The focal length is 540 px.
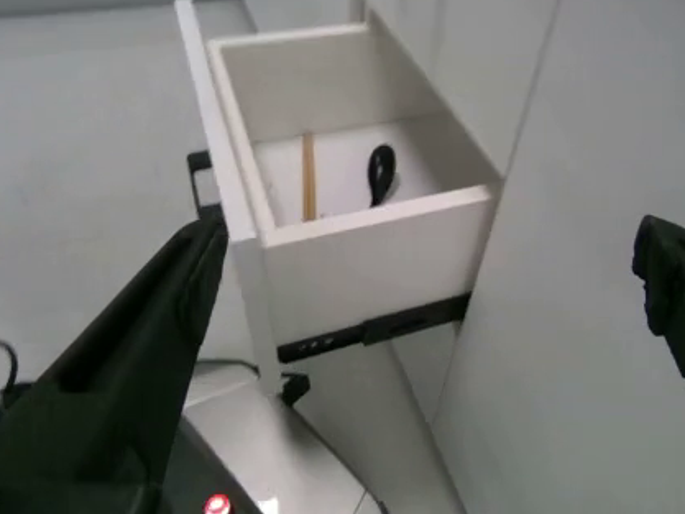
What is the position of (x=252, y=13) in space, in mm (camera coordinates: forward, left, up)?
(1608, 267, 727)

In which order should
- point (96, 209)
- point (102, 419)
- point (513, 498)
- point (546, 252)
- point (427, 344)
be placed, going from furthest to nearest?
point (96, 209), point (427, 344), point (513, 498), point (546, 252), point (102, 419)

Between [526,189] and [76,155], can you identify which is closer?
[526,189]

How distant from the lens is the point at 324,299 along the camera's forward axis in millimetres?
458

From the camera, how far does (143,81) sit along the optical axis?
1398mm

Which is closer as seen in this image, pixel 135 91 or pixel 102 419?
pixel 102 419

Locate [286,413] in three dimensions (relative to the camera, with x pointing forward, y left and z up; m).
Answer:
(0.629, 0.063, -0.180)

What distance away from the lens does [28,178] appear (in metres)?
1.161

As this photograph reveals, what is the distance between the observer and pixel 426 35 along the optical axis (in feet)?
1.512

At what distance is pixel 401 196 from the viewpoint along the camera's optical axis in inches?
25.01

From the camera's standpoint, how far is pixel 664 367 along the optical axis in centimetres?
25.9

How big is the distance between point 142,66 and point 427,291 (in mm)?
1239

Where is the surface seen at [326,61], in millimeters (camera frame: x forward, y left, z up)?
(643, 19, 236)

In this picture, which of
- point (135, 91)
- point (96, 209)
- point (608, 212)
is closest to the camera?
point (608, 212)

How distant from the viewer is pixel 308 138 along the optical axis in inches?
27.94

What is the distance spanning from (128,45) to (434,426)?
134.0cm

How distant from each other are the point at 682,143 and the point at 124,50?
1.552 meters

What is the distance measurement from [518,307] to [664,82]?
21.3 cm

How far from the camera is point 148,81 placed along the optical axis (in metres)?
1.399

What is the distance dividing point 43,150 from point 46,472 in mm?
1328

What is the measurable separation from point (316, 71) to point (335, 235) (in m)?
0.325

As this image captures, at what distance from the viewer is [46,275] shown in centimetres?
100.1

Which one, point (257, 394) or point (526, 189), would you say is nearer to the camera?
point (526, 189)
